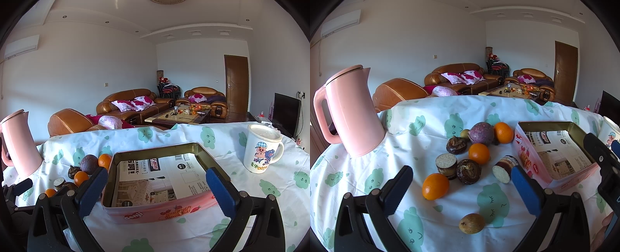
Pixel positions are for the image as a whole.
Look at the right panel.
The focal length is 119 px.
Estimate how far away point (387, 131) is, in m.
0.30
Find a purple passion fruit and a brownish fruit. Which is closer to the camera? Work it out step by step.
Purple passion fruit: pixel (481, 133), depth ≈ 21.0 cm
Brownish fruit: pixel (472, 223), depth ≈ 9.9 cm
Depths: 9.9 < 21.0
Closer to the camera: brownish fruit
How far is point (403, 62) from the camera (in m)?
1.85
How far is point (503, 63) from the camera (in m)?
3.41
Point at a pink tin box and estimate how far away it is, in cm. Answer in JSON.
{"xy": [554, 174], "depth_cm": 15.5}
